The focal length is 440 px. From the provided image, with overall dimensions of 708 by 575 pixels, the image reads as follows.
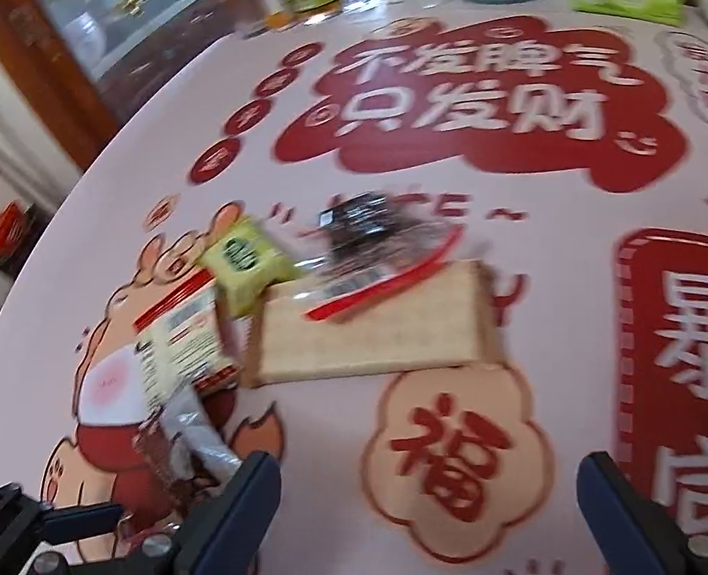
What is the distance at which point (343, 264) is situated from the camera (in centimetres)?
22.2

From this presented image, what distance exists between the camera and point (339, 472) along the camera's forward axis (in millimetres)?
176

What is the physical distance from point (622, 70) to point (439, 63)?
0.165 metres

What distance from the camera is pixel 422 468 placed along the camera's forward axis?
6.52 inches

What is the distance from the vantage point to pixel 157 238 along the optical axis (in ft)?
1.090

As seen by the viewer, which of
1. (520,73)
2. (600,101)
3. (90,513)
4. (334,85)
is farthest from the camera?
(334,85)

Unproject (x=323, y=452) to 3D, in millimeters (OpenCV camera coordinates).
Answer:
(-15, 73, 184)

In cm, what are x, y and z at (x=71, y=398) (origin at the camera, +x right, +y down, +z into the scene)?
(-21.8, 7.3, 26.9)

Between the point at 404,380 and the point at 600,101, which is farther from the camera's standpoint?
the point at 600,101

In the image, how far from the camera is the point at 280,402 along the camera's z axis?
0.678 feet

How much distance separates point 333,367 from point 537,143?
19.5 cm

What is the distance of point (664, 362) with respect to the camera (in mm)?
153

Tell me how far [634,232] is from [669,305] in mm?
48

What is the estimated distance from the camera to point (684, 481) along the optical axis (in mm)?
122

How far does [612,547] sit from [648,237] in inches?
6.99

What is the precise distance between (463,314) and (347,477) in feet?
0.289

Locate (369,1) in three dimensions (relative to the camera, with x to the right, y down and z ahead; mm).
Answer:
(3, -404, 514)

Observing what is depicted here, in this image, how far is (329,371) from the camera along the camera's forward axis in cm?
19.9

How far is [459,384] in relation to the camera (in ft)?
0.595

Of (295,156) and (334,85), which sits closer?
(295,156)

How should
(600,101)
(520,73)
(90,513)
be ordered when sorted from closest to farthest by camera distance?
(90,513) < (600,101) < (520,73)

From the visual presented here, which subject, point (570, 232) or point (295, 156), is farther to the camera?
point (295, 156)

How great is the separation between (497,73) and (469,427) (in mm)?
297
